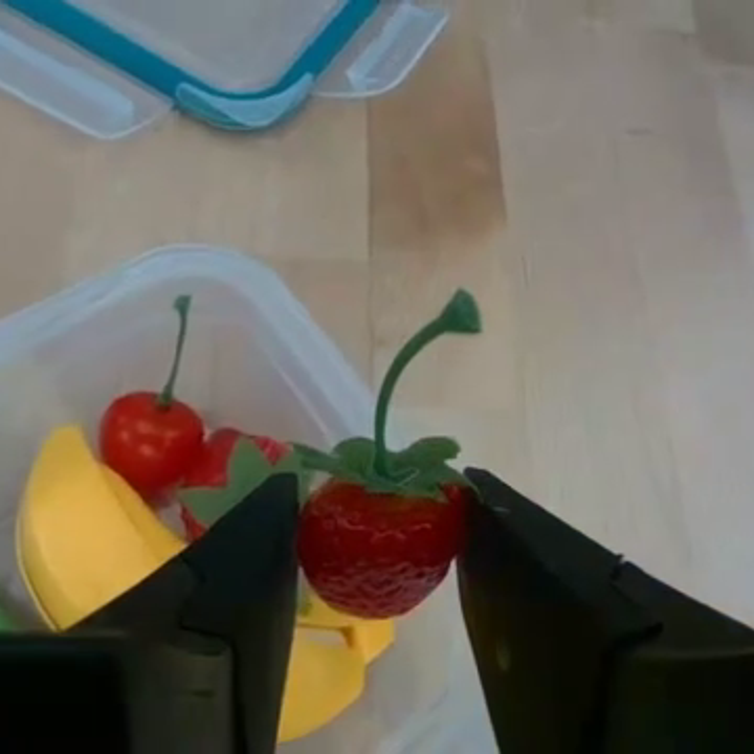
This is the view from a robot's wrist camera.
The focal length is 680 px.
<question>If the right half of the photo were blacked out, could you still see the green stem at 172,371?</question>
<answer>yes</answer>
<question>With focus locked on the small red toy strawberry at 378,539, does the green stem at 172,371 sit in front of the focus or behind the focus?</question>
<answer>behind the focus</answer>
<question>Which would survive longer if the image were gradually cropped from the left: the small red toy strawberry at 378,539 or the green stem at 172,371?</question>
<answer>the small red toy strawberry</answer>
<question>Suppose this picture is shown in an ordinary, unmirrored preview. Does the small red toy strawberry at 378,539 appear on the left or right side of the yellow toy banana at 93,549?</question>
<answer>right</answer>
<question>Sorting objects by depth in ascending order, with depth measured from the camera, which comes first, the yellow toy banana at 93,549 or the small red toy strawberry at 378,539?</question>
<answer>the small red toy strawberry</answer>
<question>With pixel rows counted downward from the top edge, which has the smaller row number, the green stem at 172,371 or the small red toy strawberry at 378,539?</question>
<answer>the green stem</answer>
